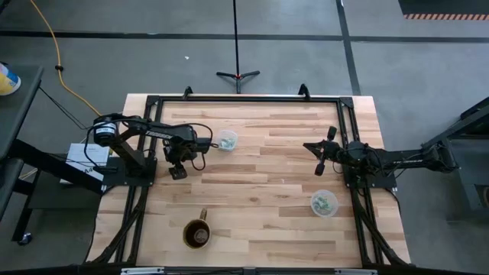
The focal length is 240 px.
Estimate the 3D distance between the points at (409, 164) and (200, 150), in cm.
76.4
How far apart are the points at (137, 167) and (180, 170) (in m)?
0.16
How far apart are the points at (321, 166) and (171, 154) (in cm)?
56.0
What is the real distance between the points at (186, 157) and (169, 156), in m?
0.07
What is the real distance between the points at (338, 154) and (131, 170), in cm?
76.8
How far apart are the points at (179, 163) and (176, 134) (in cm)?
21.1
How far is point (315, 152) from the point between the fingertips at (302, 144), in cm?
6.2
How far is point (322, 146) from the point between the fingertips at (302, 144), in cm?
7.5
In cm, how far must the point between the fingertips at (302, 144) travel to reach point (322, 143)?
7.6
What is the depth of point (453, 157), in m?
0.83
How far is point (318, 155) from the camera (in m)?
0.91
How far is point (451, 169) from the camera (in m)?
0.82
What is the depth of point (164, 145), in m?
0.98
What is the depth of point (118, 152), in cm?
79.8
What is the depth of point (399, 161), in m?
0.83
